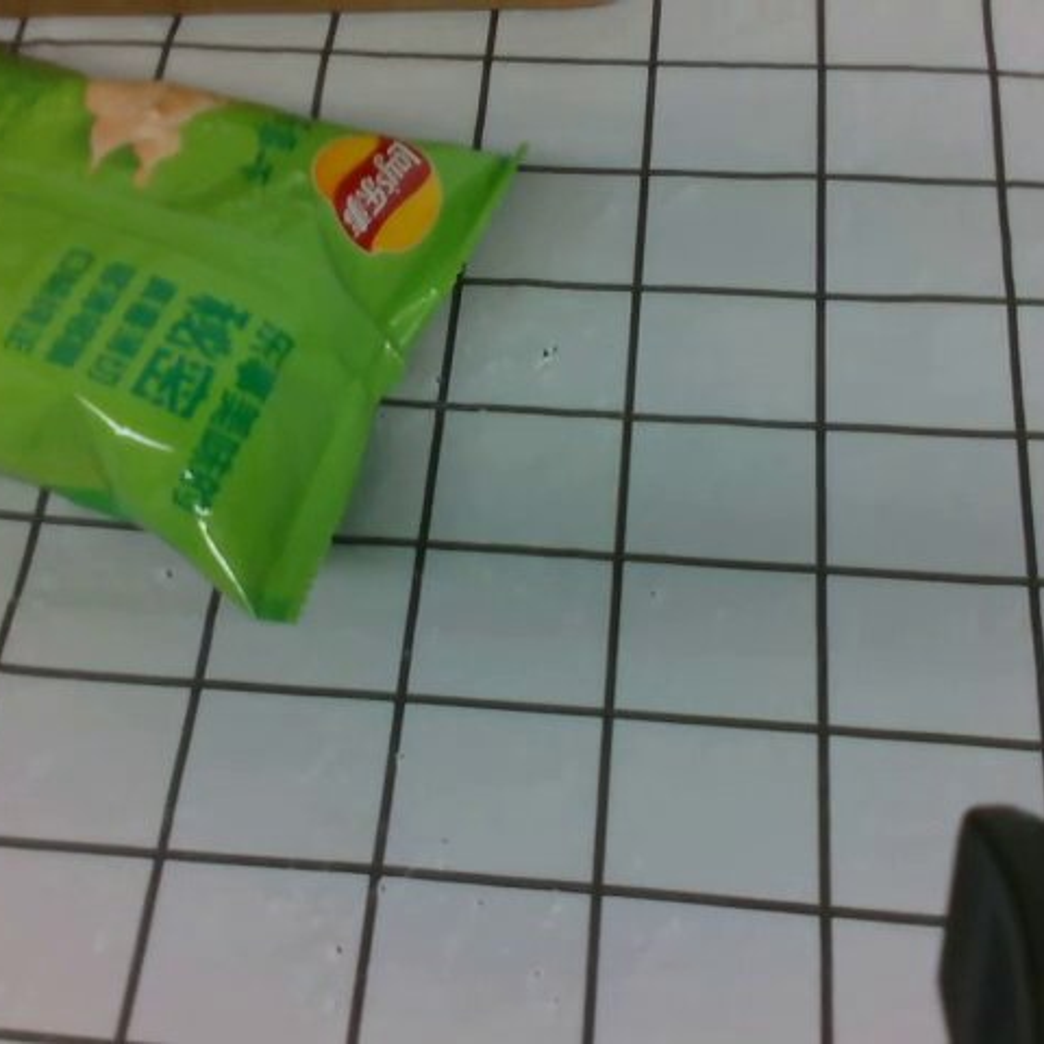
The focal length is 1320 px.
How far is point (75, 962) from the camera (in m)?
0.280
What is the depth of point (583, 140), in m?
0.370
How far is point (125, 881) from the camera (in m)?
0.287
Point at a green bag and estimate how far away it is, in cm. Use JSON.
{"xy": [142, 299], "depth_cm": 28.5}
